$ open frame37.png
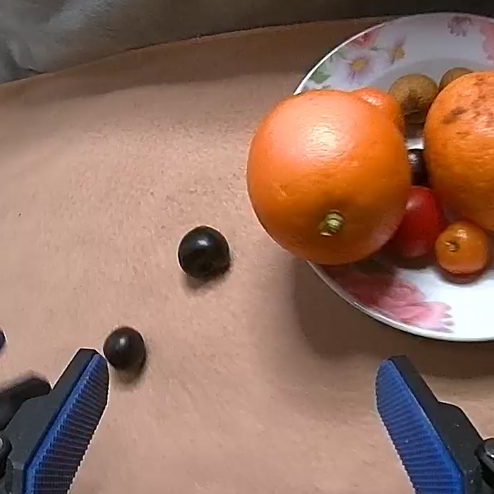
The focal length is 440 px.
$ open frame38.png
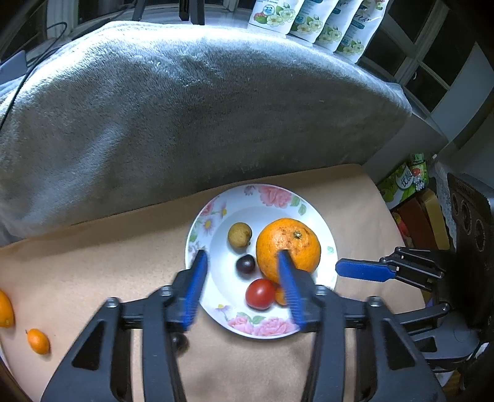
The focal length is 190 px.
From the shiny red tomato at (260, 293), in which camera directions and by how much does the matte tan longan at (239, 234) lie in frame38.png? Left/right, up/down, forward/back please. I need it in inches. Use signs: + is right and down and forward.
[-0.8, -2.2, 1.1]
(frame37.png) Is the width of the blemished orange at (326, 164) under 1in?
Nope
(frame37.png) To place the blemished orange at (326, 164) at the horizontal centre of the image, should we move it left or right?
left
